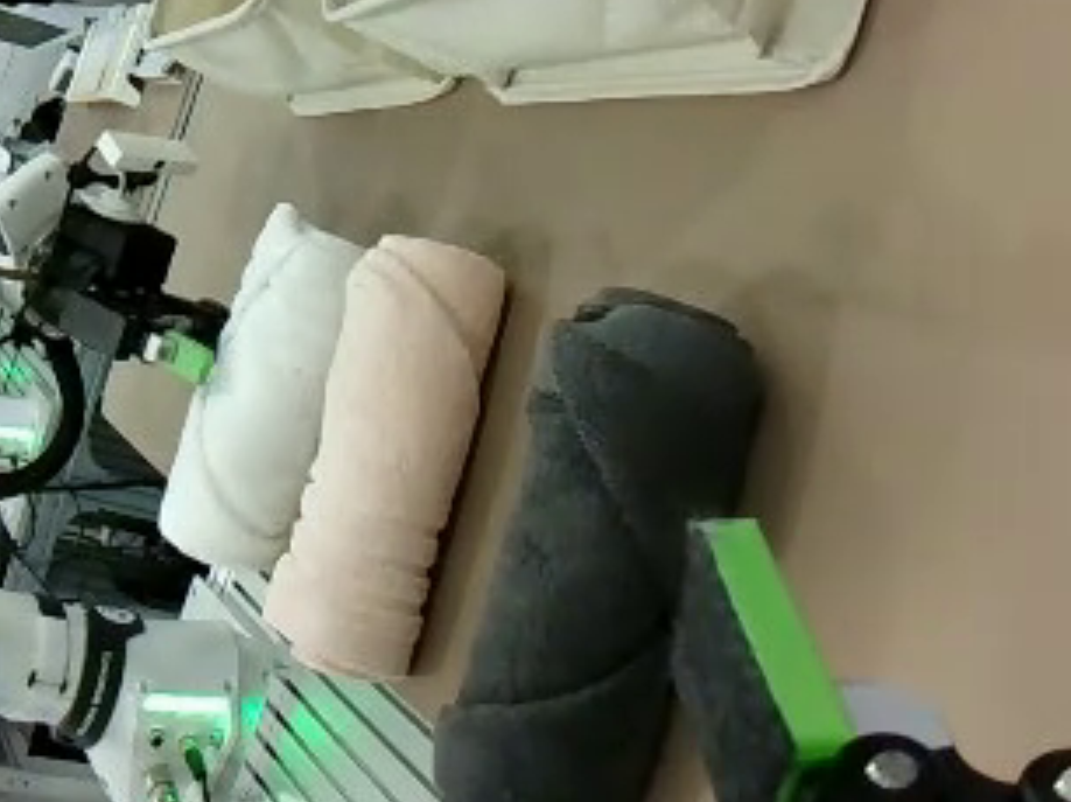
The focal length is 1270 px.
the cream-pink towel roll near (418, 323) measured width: 7.1 cm
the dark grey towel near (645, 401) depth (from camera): 41.8 cm
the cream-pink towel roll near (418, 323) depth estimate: 60.1 cm
